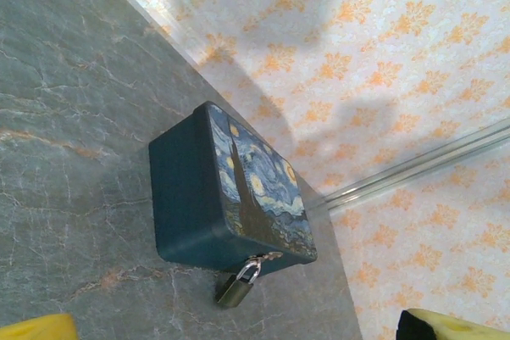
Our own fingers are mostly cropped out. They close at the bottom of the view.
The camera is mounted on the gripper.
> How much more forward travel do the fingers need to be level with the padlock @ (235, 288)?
About 176 millimeters.
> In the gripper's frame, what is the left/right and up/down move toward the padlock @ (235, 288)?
3 millimeters left, then 134 millimeters down.
